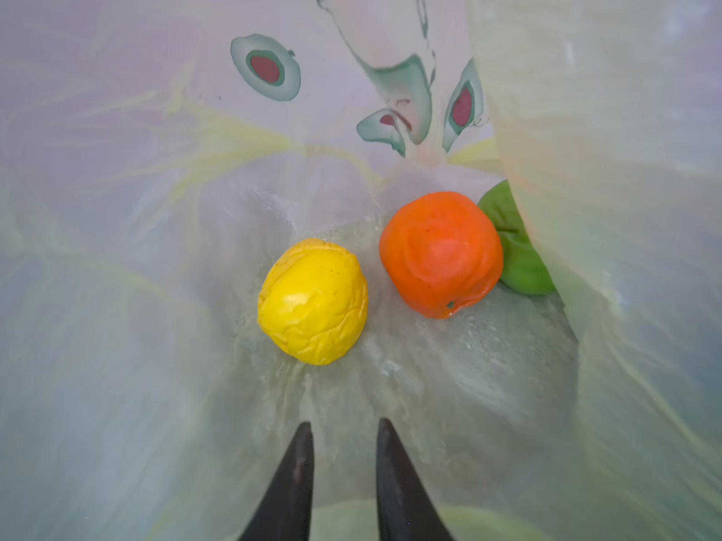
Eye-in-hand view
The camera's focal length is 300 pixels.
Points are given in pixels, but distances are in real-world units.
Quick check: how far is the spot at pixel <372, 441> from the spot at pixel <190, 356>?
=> About 13.5 centimetres.
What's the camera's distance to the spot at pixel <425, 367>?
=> Close to 20.2 centimetres.
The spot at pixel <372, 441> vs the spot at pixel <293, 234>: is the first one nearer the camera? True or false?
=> True.
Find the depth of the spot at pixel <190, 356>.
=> Its depth is about 21.0 centimetres.
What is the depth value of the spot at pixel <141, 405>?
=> Its depth is about 19.1 centimetres.
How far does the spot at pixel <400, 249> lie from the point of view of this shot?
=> It's 18.7 centimetres away.
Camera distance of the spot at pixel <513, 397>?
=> Looks like 18.9 centimetres.
